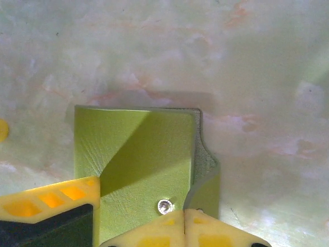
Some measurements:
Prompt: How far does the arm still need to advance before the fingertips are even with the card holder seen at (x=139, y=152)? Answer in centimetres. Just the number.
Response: 3.3

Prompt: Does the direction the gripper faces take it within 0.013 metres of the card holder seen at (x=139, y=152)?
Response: No

